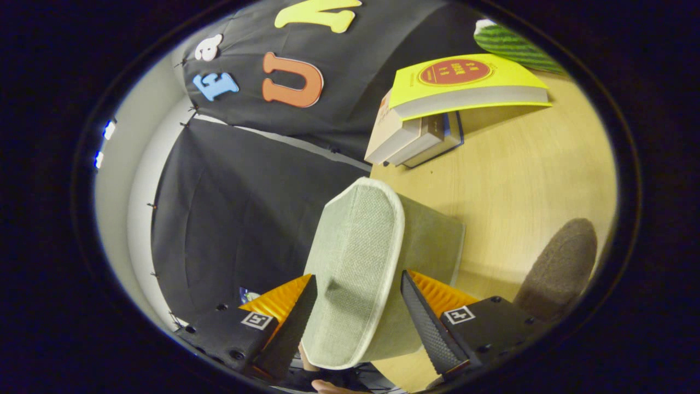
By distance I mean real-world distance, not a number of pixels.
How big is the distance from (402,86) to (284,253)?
106.0 centimetres

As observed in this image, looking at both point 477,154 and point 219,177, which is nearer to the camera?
point 477,154

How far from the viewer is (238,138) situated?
903mm

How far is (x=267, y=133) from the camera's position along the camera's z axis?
0.945m

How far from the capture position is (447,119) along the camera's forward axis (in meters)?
0.282

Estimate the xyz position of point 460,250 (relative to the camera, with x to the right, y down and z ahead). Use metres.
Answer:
(0.149, 0.076, 0.218)

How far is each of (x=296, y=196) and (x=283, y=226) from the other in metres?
0.213

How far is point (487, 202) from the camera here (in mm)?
208

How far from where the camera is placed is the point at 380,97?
1.743 ft

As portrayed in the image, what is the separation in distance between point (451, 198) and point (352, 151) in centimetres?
75.2

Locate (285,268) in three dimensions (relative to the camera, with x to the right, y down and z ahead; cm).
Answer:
(-43.2, 45.6, 97.9)

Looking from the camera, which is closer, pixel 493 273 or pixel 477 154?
pixel 493 273

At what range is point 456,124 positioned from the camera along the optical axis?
0.288 m

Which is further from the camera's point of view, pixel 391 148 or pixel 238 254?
pixel 238 254

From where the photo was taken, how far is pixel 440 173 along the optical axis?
329 millimetres

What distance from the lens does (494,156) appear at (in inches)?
8.21

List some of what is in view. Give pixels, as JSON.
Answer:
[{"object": "storage box", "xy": [361, 262]}, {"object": "yellow book", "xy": [465, 82]}]

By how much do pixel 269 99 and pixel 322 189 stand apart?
2.061 ft
